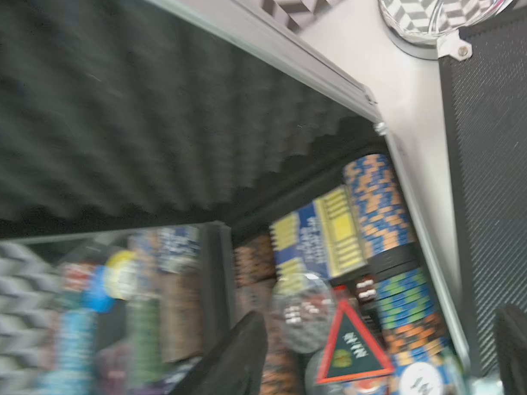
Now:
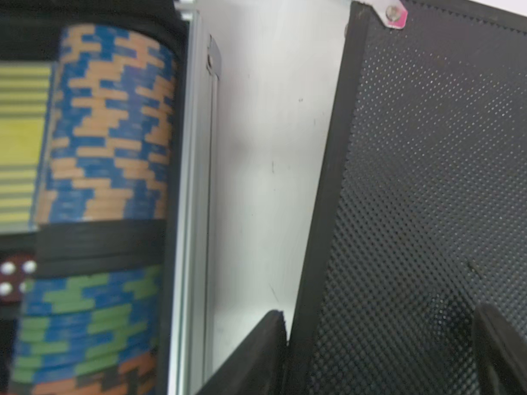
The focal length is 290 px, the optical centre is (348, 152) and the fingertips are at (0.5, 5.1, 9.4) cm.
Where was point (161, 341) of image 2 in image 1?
[438, 306]
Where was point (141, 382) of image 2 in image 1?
[439, 327]
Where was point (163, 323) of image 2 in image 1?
[435, 296]
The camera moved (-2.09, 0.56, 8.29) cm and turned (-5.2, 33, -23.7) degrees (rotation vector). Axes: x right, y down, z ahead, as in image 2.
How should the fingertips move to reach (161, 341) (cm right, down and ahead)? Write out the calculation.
In image 1: (438, 306)
Lens distortion: small, but non-square pixels can throw off triangulation
Estimated depth ≈ 10.6 cm
Right of the camera ≈ -6.9 cm
Down from the camera ≈ 6.5 cm
From the fingertips = (right, down, depth) - fingertips = (-6.9, 6.5, 10.6) - (0.5, 5.1, 9.4) = (-7.4, 1.4, 1.2) cm
Between the fingers? no
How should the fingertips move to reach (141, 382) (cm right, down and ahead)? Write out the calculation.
In image 1: (439, 327)
Lens distortion: small
Without the rotation = (439, 327) rotated by (5.2, -33, 23.7) degrees = (197, 288)
Disparity in y = 288 - 382 = -94 px
Pixels from centre = 288 - 152 = 136 px
Depth = (focal length × move down - pixels from centre × move ahead) / disparity = (290 × 0.56 - 136 × 8.29) / (-94) = (162.4 - 1127.44) / (-94) = -965.04 / (-94) = 10.3 cm
Right of the camera ≈ -7.4 cm
Down from the camera ≈ 7.6 cm
From the fingertips = (right, down, depth) - fingertips = (-7.4, 7.6, 10.3) - (0.5, 5.1, 9.4) = (-7.9, 2.5, 0.9) cm
Between the fingers? no
